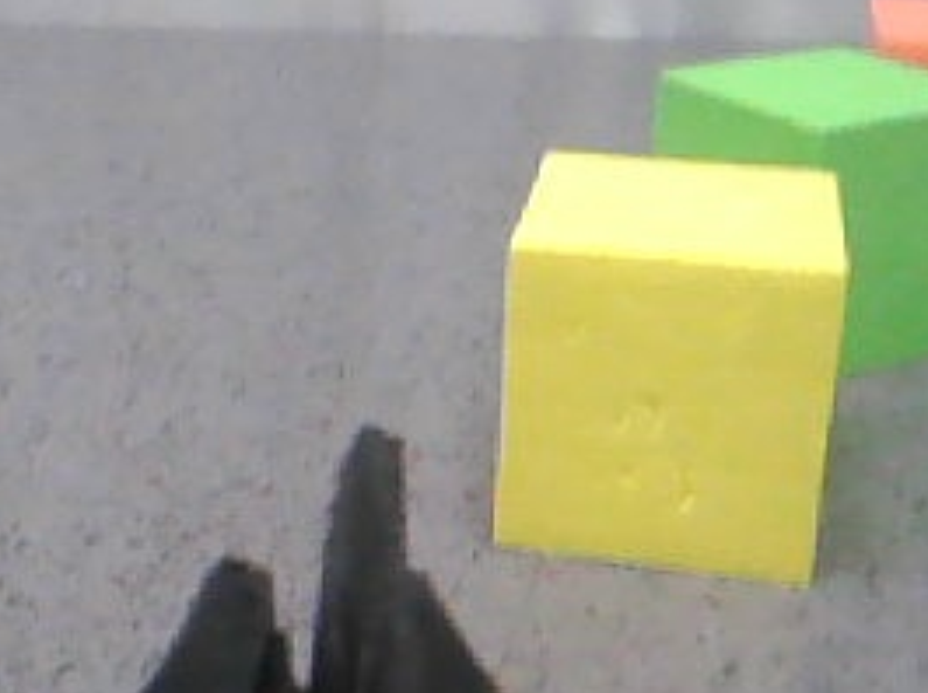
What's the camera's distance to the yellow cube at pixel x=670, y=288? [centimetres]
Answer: The depth is 30.7 centimetres.
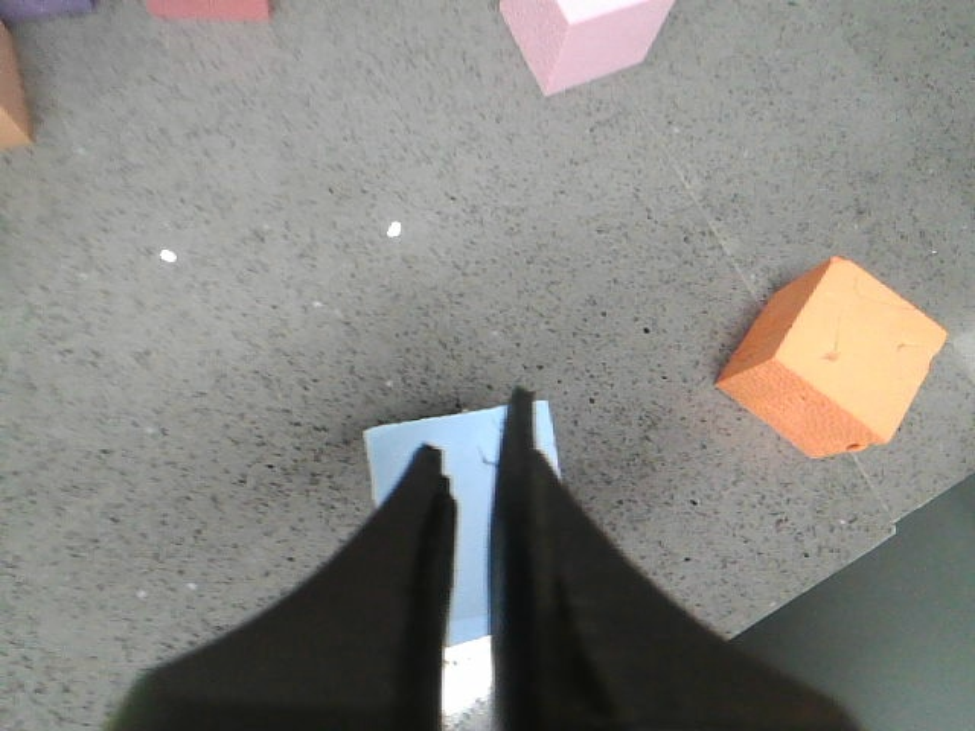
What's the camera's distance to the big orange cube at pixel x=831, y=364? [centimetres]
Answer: The depth is 31.8 centimetres.
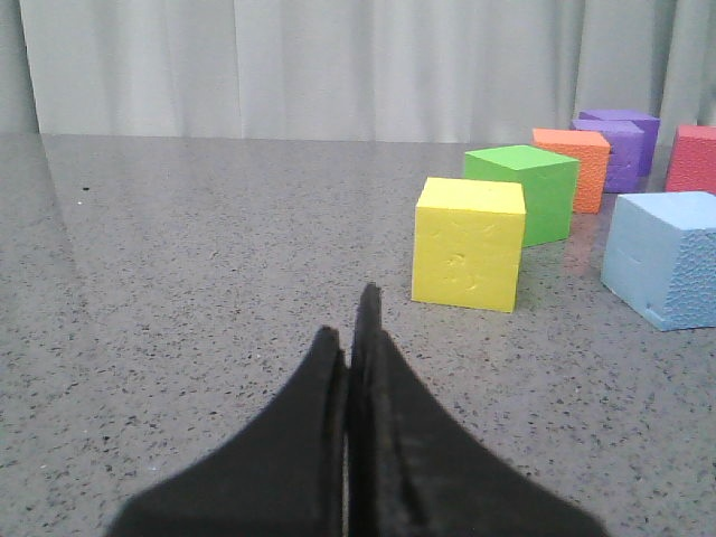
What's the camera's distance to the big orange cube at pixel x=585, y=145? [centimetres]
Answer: The depth is 45.8 centimetres.
